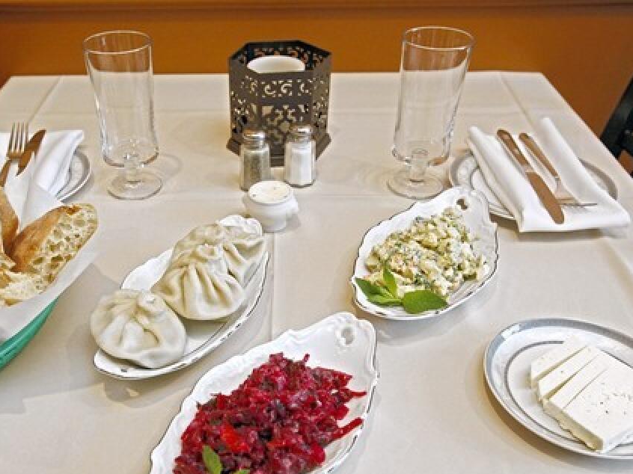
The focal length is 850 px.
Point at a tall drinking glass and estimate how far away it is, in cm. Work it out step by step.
Pixel: (427, 106)
Edges: (411, 197), (441, 27)
Apparent span = sqrt((441 - 411)**2 + (197 - 27)**2) = 173 px
Actual span ~ 20.0 cm
Distance from the camera = focal length * actual span / apparent span = 850 * 20.0 / 173 = 98.3 cm
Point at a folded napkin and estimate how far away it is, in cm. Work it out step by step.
Pixel: (526, 194)
Edges: (468, 143), (626, 225)
Apparent span = sqrt((626 - 468)**2 + (225 - 143)**2) = 178 px
Actual span ~ 19.8 cm
Distance from the camera = focal length * actual span / apparent span = 850 * 19.8 / 178 = 94.6 cm
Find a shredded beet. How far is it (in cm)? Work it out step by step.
Pixel: (268, 425)
Edges: (173, 470), (364, 392)
Apparent span = sqrt((364 - 173)**2 + (470 - 392)**2) = 206 px
Actual span ~ 15.9 cm
Distance from the camera = focal length * actual span / apparent span = 850 * 15.9 / 206 = 65.6 cm
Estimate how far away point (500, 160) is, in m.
0.981
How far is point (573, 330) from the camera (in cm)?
75.4
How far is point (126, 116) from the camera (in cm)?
99.9
